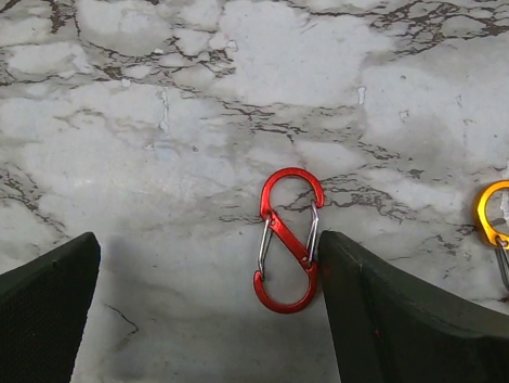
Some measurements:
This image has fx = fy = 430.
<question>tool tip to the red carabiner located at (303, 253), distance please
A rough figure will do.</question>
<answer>roughly 3 centimeters</answer>
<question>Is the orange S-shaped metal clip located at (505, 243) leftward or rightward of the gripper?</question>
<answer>right</answer>
